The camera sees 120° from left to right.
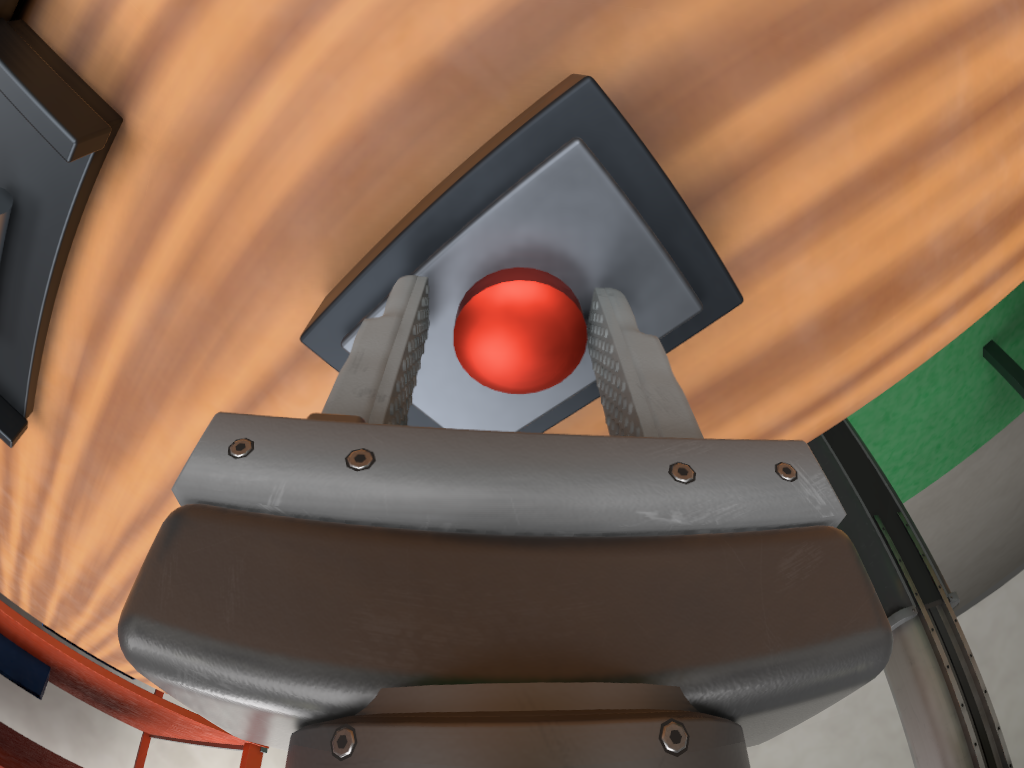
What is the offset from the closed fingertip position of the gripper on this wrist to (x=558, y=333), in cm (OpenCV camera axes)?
(1.5, 1.0, -1.0)

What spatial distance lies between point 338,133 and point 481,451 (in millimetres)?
149

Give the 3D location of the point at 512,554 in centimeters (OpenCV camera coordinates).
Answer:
(0.0, 2.2, 6.0)

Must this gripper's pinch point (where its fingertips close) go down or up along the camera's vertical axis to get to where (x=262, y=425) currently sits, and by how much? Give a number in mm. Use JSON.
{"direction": "down", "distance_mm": 33}

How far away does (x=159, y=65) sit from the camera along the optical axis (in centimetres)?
13.3

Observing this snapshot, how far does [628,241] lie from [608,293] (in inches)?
0.71

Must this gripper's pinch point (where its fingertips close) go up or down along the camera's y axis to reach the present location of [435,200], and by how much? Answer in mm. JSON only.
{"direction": "up", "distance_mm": 32}

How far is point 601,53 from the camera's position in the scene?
145mm

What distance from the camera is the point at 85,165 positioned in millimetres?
141

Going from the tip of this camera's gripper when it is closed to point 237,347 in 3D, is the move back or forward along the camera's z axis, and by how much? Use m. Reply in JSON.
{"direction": "forward", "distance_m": 0.057}

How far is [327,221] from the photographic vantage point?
183 millimetres

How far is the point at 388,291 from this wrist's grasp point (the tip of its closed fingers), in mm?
43

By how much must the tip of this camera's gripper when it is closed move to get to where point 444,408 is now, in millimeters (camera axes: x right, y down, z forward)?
(-25, 35, 27)

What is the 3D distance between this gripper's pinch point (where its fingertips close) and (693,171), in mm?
93

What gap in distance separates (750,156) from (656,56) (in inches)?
2.19

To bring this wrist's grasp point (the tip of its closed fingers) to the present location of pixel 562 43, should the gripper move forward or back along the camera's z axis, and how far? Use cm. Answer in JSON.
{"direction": "back", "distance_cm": 1.9}

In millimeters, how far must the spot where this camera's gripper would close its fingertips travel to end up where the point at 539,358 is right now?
20

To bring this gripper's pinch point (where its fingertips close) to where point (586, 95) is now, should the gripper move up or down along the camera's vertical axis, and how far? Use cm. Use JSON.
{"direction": "up", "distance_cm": 5.9}

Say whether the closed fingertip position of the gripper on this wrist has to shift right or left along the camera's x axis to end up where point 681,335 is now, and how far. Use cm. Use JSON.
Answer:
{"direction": "right", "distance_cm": 6.5}

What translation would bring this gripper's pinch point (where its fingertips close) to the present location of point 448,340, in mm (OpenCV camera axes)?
(-21, 11, 8)
